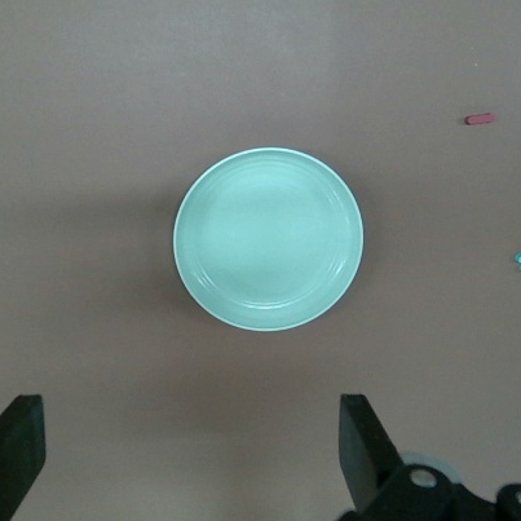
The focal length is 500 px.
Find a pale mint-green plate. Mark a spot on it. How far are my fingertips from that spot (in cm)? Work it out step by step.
Where the fingertips would meet: at (193, 405), depth ≈ 16.4 cm
Pale mint-green plate: at (268, 239), depth ≈ 53.8 cm
Forward = object depth - fingertip depth = 53.8 - 16.4 = 37.4 cm
Right of the fingertips ≈ 5.7 cm
Down from the fingertips ≈ -3.7 cm
Straight-line distance = sqrt(forward^2 + right^2 + down^2) = sqrt(37.4^2 + 5.7^2 + (-3.7)^2) = 38.0 cm
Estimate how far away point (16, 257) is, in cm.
53.8
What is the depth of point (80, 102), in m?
0.505
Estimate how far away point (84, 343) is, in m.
0.562
